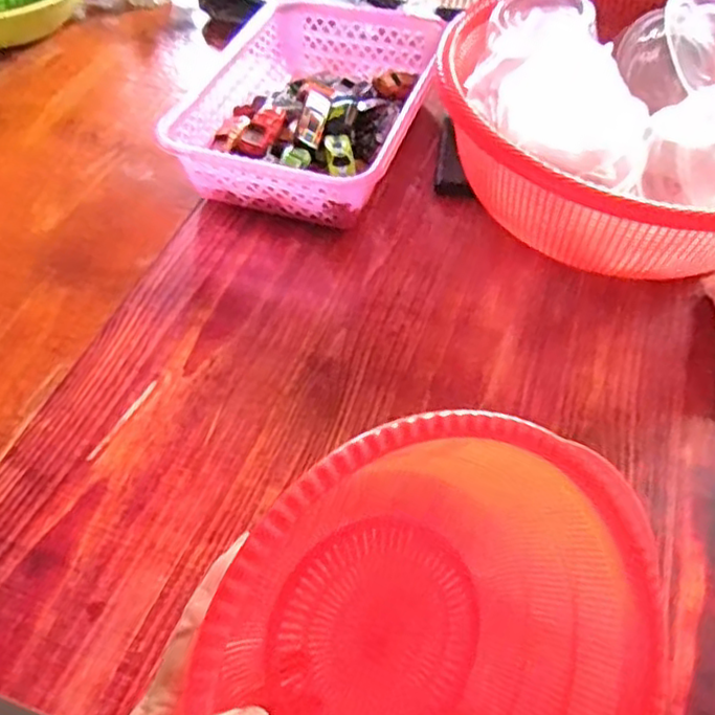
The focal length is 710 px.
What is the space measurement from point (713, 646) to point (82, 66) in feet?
2.875

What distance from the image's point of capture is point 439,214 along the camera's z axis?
683 millimetres

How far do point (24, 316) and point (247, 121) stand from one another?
28.3cm

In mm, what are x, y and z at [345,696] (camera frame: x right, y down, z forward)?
(-6, 176, 367)

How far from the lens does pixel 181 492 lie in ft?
1.605

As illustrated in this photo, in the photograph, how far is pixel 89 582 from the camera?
17.72 inches

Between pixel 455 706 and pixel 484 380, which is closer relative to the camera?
pixel 455 706

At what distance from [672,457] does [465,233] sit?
0.275 meters

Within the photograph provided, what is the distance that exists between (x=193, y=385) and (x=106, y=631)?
0.188m

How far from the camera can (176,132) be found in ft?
2.129

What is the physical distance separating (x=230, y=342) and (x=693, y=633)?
384 millimetres

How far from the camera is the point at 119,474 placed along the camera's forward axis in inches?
19.58

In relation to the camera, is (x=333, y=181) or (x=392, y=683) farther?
(x=333, y=181)

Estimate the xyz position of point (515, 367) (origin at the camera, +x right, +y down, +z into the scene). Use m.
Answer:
(0.124, 0.008, 0.556)

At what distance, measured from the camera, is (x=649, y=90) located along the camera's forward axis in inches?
26.03

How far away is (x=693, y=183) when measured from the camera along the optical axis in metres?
0.575

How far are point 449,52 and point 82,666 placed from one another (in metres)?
0.532

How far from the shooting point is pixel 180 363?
562 mm

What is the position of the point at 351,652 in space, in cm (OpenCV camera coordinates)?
(-0.3, 15.5, 37.1)

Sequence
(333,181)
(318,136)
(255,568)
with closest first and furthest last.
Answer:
1. (255,568)
2. (333,181)
3. (318,136)

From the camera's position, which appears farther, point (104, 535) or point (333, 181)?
point (333, 181)

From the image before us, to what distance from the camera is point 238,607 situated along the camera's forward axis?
0.873 ft

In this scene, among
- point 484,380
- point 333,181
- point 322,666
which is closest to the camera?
point 322,666
